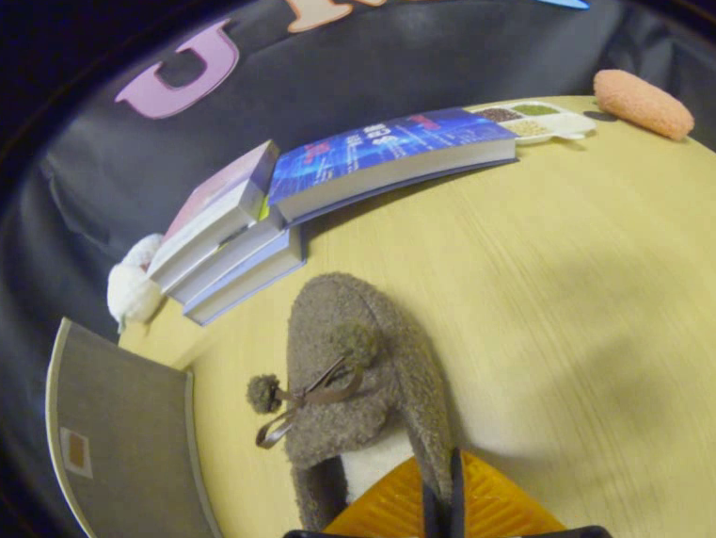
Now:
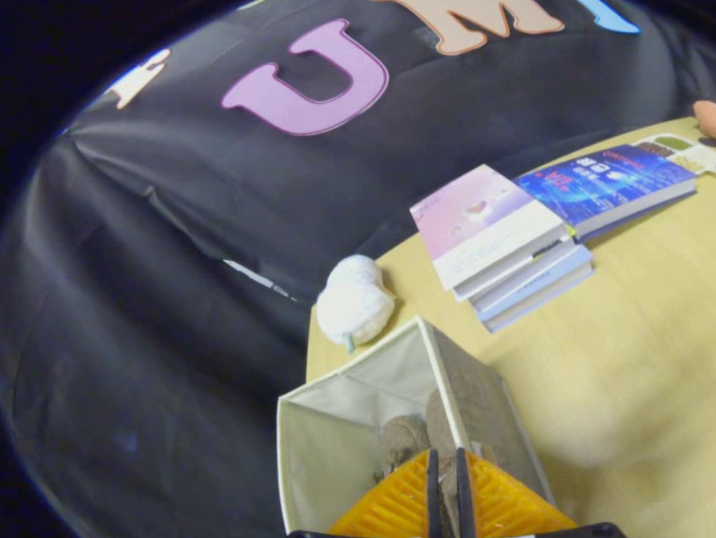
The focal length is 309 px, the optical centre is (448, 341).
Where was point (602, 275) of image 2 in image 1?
[312, 267]
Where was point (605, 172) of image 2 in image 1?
[376, 138]
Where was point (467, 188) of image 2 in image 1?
[235, 167]
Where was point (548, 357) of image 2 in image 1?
[226, 361]
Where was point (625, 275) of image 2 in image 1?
[331, 267]
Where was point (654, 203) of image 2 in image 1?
[420, 174]
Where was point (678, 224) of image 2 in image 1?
[449, 199]
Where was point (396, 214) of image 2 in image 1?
hidden
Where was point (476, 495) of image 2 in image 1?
on the gripper
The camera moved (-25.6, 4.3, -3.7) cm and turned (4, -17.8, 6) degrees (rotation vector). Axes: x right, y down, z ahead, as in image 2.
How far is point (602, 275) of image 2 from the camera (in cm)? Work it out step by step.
Same point in image 1: (312, 267)
Lens distortion: too large to triangulate
Estimated depth ≈ 35.9 cm
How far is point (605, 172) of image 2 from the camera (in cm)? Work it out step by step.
Same point in image 1: (376, 138)
Lens distortion: too large to triangulate
Estimated depth ≈ 36.0 cm
